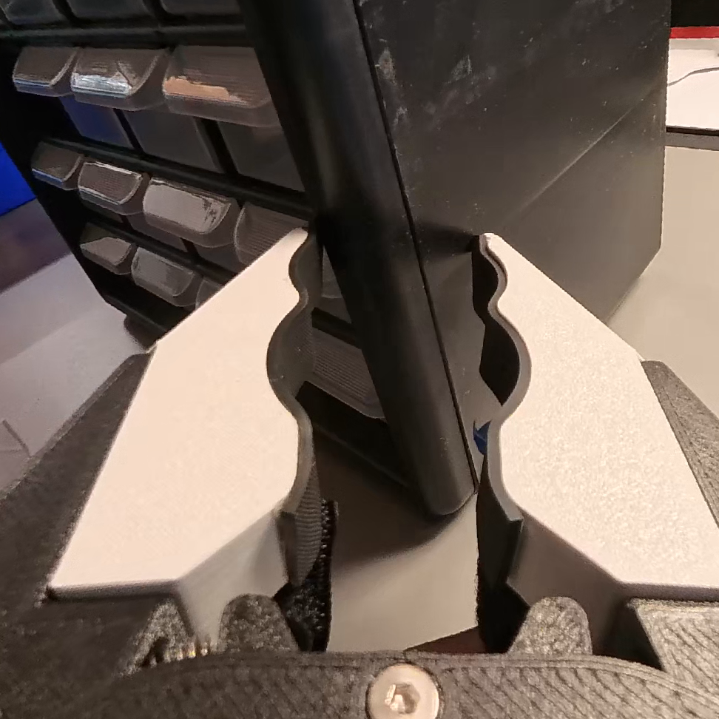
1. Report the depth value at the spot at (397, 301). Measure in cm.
Maybe 14.0 centimetres.
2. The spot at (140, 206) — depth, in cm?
It's 22.6 centimetres away.
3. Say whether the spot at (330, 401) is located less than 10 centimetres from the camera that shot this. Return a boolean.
false
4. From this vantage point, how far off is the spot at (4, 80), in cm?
It's roughly 27.6 centimetres from the lens.
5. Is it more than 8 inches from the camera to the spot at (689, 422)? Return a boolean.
false
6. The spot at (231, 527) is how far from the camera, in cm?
Depth: 7.2 centimetres.
